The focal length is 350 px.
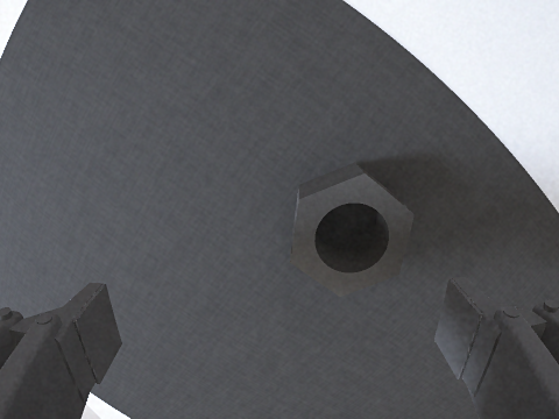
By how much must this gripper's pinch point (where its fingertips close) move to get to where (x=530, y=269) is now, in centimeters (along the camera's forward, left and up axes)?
(3.5, -11.9, 0.5)

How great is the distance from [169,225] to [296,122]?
6.5cm

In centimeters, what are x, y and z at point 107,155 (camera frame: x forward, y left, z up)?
(13.0, 7.0, 2.2)

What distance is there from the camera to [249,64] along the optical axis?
0.117 m

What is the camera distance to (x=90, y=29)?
114 mm

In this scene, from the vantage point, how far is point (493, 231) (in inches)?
5.15

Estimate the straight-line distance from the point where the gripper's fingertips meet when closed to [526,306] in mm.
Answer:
132

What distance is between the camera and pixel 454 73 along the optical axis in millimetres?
114

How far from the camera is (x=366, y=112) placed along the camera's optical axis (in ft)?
0.395

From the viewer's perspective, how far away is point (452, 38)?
0.361 feet

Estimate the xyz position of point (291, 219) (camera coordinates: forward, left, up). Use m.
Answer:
(0.134, -0.005, -0.004)

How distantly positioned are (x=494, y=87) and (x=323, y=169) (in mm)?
77

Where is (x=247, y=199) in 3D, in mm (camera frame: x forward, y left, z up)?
(132, 12, 4)

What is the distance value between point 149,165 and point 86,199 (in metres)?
0.035

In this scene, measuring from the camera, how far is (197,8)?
11.2 centimetres

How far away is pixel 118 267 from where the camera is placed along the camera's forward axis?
0.476ft

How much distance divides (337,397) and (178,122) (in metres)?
0.150

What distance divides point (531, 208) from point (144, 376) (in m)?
0.208

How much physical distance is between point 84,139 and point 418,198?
0.137 m

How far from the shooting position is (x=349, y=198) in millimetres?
109
